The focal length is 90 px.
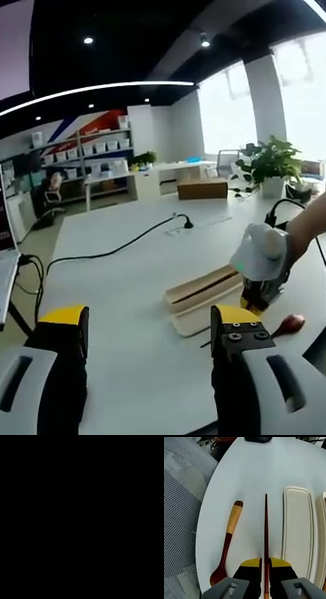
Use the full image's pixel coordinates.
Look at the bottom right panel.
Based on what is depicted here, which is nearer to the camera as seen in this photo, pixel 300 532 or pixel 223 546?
pixel 300 532

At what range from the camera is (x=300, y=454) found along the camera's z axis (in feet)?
0.524

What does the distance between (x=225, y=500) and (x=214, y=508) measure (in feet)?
0.088

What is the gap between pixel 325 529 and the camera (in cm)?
9.5

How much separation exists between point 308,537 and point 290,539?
3.3cm

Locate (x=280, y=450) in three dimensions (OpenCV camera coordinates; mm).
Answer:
(89, -197, 174)

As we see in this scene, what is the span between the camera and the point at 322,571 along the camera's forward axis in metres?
0.078

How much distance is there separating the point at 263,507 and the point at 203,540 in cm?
12.7

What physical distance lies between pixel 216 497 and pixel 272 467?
5.33 inches

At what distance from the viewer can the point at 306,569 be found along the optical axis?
0.314ft

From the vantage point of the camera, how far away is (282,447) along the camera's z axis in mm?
178

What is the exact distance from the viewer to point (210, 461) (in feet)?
0.604

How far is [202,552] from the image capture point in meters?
0.143

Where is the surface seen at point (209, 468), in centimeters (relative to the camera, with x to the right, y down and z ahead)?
(-10.1, -13.1, 18.8)

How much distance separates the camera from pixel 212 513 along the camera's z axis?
15.8cm

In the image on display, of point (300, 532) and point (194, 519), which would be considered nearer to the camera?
point (300, 532)

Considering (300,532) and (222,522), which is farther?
(222,522)

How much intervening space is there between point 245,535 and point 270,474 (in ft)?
0.430

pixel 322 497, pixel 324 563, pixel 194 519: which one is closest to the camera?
pixel 324 563

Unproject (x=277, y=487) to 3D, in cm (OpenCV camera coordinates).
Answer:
(5.7, -5.7, 14.4)

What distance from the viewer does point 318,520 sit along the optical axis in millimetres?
111

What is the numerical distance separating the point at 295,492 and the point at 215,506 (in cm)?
15.5

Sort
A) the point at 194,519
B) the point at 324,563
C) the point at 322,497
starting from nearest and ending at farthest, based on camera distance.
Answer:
1. the point at 324,563
2. the point at 322,497
3. the point at 194,519
